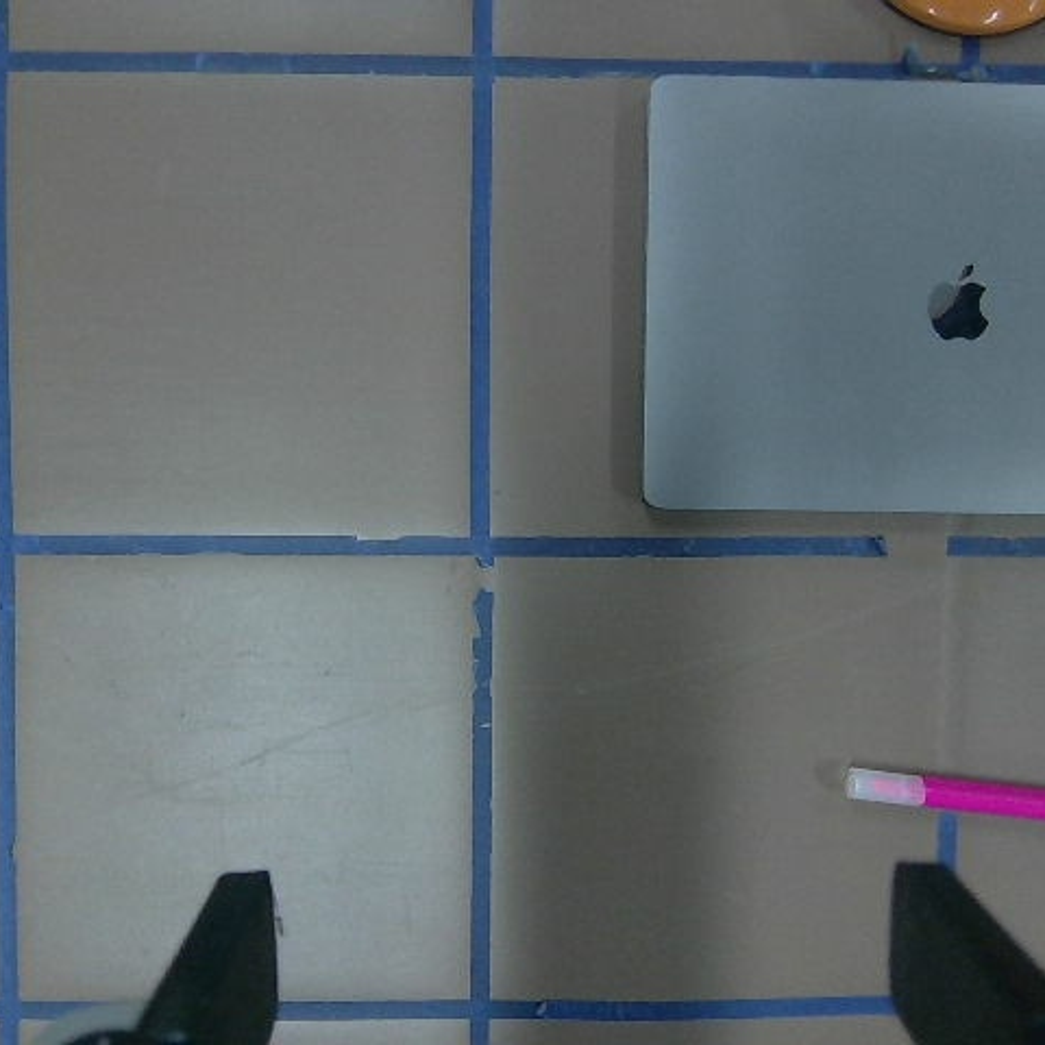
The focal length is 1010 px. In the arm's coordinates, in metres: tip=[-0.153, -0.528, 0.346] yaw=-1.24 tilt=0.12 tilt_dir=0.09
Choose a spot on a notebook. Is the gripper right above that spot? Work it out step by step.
Notebook: at (919, 284)
Going straight down, the gripper lands at: (508, 644)
Error right in the image ≈ 0.206 m
Error up in the image ≈ 0.176 m
Image right, in the arm's axes = (cos(yaw), sin(yaw)) = (cos(-1.24), sin(-1.24)) = (0.325, -0.946)
Image up, in the arm's axes = (-sin(yaw), cos(yaw)) = (0.946, 0.325)
Move = error right × image right + error up × image up = 0.206 × (0.325, -0.946) + 0.176 × (0.946, 0.325) = (0.233, -0.138) m
Target = tip + move = (-0.153, -0.528) + (0.233, -0.138) = (0.080, -0.666) m
Length of the move = √(0.233² + (-0.138)²) = 0.271 m
Lined up (within 0.02 m)? 0.271 ≥ 0.02, so no
